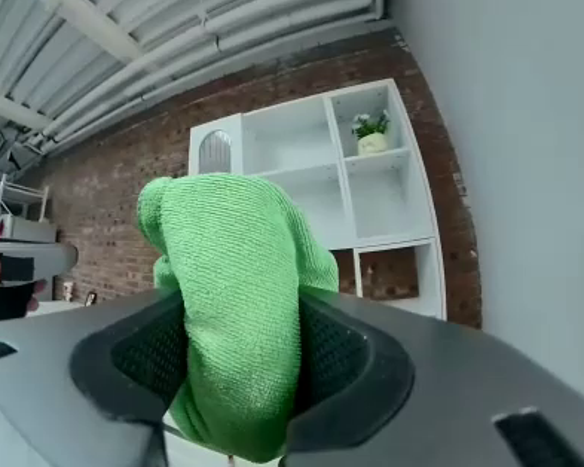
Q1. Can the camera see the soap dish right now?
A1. nope

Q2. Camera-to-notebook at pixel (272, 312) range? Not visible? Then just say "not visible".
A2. not visible

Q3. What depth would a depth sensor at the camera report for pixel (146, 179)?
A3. 144.6 cm

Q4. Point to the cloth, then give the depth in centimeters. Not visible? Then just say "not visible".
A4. (234, 301), 8.4 cm

